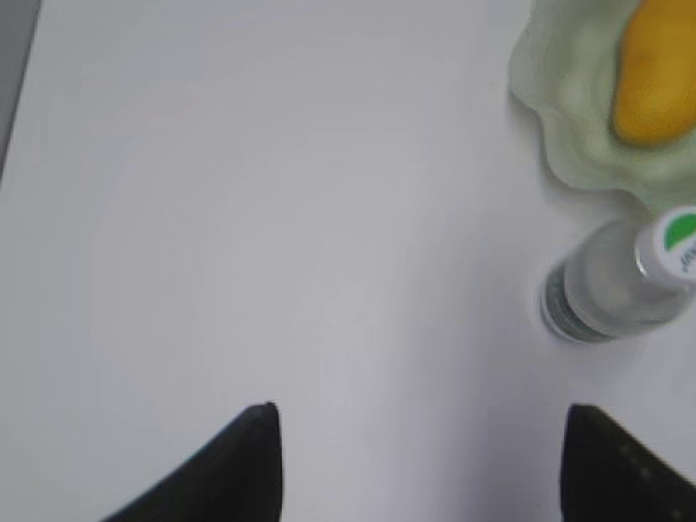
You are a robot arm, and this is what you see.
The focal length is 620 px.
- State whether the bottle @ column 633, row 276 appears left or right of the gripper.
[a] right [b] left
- [a]
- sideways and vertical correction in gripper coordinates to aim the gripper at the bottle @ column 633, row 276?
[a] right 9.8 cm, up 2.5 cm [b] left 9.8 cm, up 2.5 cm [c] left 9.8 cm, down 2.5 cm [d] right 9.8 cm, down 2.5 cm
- [d]
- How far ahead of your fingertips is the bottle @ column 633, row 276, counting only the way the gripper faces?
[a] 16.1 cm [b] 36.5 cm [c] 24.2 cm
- [a]
